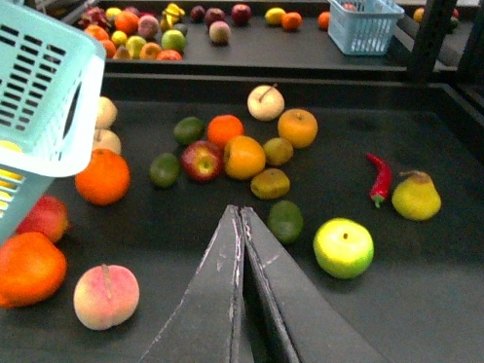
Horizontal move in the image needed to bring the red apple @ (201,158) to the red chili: right.
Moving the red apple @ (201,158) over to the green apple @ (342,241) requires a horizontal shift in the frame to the right.
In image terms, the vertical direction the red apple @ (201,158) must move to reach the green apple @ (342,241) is down.
